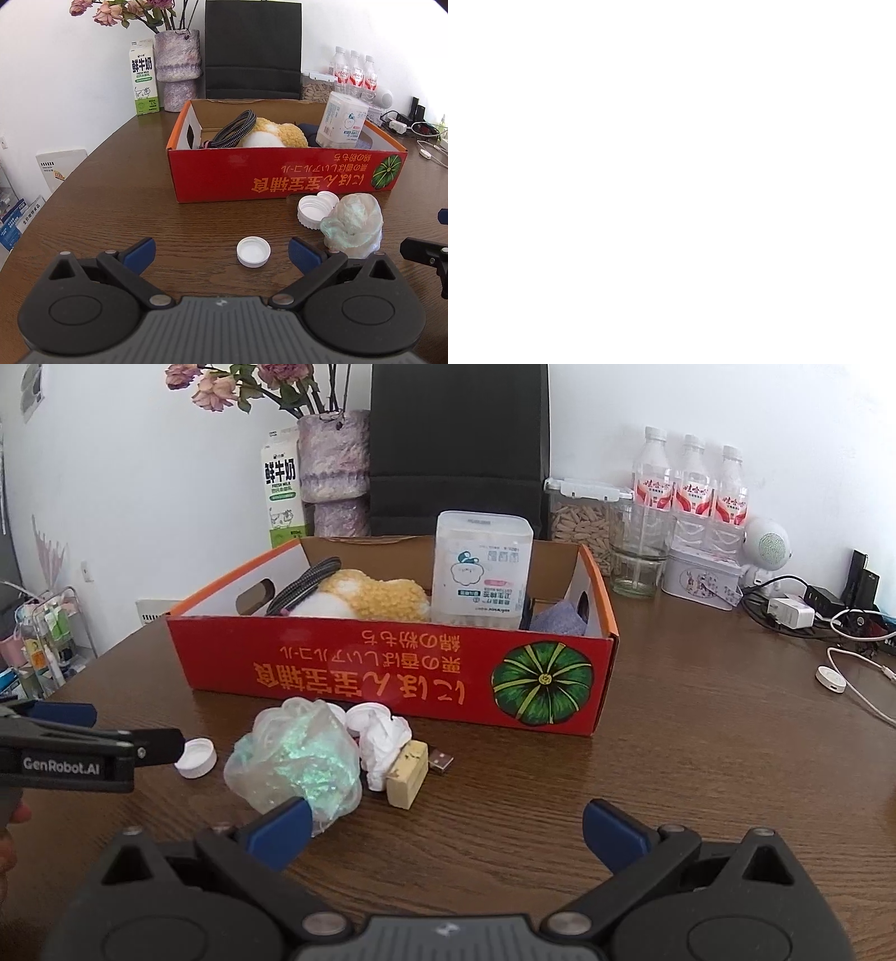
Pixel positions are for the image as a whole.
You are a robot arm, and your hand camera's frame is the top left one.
estimated depth of the milk carton located at (144,79): 51.8 centimeters
the white cotton-swab container located at (341,123) distance to camera: 24.1 centimeters
depth order the black paper bag located at (252,50) vs the red cardboard box located at (283,173) - farther: the black paper bag
direct distance the crumpled plastic bag located at (353,224)–the white cotton-swab container located at (341,123): 16.0 centimeters
which farther the small white cap located at (253,251) vs the crumpled plastic bag located at (353,224): the small white cap
